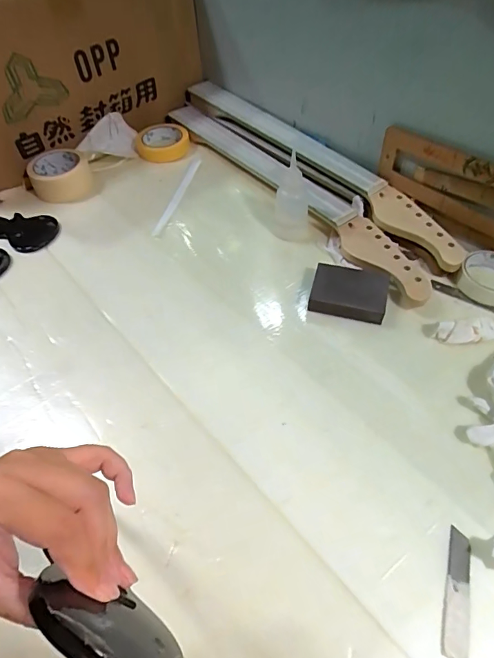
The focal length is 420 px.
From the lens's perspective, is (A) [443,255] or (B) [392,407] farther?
(A) [443,255]

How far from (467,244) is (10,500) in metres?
0.639

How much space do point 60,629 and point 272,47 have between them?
1044mm

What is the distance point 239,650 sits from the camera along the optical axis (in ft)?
1.161

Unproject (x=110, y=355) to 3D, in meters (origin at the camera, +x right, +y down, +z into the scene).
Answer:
(-0.179, 0.035, 0.553)

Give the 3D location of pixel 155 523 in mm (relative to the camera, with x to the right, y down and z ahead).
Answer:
(-90, 191, 418)

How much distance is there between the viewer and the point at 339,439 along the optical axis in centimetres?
46.2

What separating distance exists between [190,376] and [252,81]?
75.3cm

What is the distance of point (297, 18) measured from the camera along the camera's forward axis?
86.8cm

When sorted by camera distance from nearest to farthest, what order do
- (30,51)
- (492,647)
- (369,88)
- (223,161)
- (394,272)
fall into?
(492,647), (394,272), (30,51), (223,161), (369,88)

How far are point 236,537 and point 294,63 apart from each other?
992 mm

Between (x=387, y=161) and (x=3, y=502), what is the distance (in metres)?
0.653

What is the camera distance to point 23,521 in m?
0.192

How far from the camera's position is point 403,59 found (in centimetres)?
103.6

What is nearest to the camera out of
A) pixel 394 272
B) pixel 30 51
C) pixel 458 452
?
pixel 458 452

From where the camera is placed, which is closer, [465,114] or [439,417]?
[439,417]

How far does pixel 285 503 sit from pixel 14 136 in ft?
2.424

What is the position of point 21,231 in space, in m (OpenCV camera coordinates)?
(-0.360, -0.156, 0.677)

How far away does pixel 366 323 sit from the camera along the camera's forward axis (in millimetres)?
551

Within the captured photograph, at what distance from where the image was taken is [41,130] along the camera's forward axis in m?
0.743

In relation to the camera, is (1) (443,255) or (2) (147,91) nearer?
(1) (443,255)

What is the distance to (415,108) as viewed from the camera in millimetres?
1172

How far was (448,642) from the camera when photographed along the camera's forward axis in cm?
34.7
